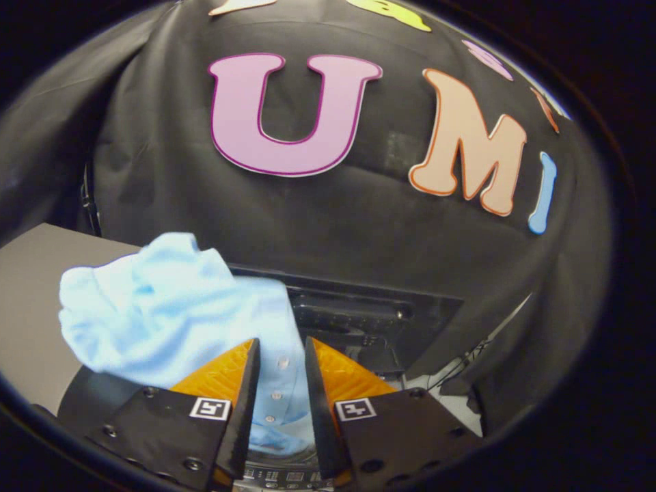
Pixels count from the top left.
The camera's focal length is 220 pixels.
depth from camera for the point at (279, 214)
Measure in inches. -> 15.1 in.
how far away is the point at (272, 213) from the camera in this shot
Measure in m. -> 0.383 m.
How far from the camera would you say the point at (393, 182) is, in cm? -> 35.5 cm.
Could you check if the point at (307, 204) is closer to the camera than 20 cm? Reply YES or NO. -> NO.
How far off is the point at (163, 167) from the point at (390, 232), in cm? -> 47.3 cm.
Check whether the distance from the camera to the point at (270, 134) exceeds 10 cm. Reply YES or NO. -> YES.
